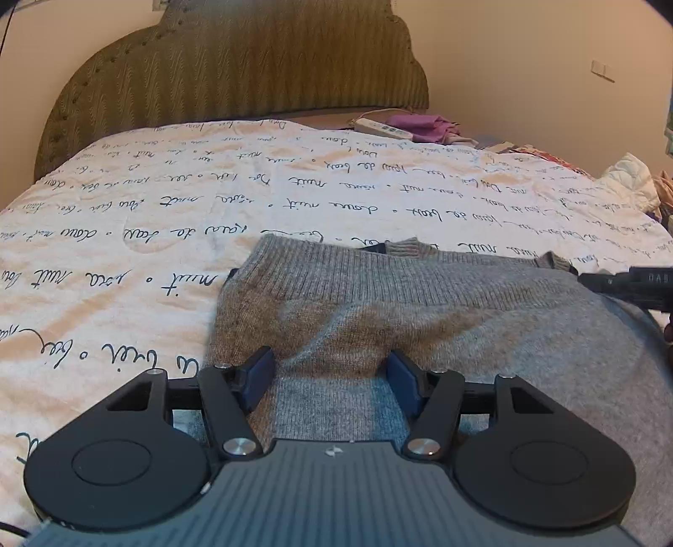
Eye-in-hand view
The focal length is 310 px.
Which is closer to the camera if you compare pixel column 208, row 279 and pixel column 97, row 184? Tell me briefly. Pixel column 208, row 279, it seems.
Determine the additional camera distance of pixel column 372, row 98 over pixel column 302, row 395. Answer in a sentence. My estimate is 125 centimetres.
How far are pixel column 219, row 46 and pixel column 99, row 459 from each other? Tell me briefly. Around 102 centimetres.
